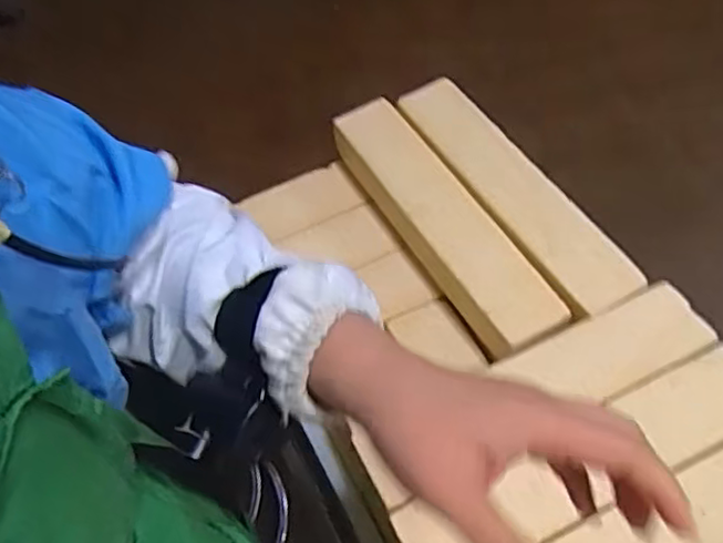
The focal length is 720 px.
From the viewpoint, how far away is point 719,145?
2112 millimetres

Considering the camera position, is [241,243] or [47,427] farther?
[241,243]

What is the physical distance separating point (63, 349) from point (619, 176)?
2203 mm

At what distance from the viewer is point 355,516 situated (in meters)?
0.760

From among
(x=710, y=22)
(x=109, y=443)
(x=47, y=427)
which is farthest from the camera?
(x=710, y=22)

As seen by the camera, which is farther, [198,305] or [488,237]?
[488,237]

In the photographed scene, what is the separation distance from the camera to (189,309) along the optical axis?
394 mm

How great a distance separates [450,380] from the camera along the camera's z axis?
1.081 ft

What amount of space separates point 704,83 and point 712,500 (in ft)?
5.768

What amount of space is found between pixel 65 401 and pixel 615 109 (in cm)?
219.0

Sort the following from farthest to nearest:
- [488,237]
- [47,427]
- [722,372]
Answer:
[488,237] > [722,372] > [47,427]

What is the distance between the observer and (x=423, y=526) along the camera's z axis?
2.021 feet

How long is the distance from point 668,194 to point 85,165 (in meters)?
2.170

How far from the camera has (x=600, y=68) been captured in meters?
2.244

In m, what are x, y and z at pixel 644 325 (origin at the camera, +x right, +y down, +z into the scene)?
(0.275, 0.052, 0.713)

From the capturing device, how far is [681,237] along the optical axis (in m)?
2.221

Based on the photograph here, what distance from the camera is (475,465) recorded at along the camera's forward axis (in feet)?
1.020

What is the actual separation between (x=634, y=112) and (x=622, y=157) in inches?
5.52

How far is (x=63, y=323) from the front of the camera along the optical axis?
290 millimetres

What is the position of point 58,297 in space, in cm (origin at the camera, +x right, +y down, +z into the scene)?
(-12.0, 1.0, 28.2)

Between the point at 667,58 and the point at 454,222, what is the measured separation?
1631 millimetres

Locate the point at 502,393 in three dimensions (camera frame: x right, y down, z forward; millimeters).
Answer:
(62, 54, 323)
